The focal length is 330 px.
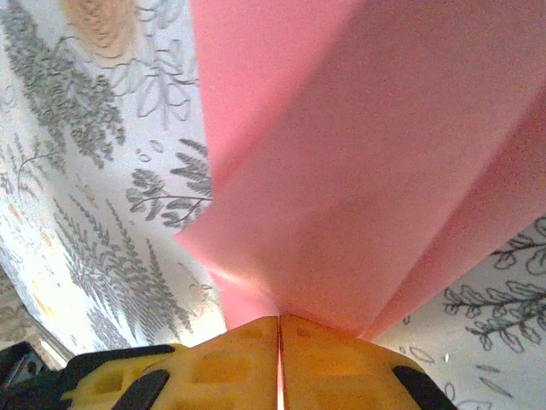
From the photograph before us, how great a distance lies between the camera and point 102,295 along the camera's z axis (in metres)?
0.214

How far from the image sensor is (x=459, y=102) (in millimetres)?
49

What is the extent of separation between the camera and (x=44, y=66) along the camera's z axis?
0.128m

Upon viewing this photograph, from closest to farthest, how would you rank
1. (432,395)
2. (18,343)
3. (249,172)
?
(432,395) → (249,172) → (18,343)

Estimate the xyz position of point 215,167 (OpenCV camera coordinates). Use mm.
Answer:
(-16, -10, 90)

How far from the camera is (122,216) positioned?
0.465 feet

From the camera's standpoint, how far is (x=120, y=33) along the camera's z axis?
91mm

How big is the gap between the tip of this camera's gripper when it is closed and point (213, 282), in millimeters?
34

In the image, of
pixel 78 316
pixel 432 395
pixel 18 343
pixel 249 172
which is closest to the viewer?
pixel 432 395

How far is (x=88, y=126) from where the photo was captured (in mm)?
127

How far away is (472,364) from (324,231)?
40 mm

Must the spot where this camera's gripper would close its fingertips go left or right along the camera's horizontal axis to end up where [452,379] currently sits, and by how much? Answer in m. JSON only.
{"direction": "right", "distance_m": 0.037}

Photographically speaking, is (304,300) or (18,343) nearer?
(304,300)

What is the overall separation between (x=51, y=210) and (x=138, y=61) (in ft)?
0.519

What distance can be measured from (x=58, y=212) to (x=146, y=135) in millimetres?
132

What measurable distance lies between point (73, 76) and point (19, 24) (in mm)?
36

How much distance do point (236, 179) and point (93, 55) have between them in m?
0.065

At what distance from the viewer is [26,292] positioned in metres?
0.443

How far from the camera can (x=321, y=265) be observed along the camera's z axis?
7.8 centimetres

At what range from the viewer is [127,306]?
19.0 cm

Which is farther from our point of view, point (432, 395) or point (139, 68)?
point (139, 68)

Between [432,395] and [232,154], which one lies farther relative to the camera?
[232,154]

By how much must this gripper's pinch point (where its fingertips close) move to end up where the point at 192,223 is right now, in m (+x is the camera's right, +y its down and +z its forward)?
(-0.028, -0.030, 0.014)

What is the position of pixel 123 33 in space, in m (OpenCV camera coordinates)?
(-0.042, -0.047, 0.091)

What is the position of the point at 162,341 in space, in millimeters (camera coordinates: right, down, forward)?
(-61, 73, 178)

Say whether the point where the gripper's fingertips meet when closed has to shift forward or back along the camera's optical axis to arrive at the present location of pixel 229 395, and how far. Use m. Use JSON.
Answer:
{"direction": "back", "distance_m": 0.036}
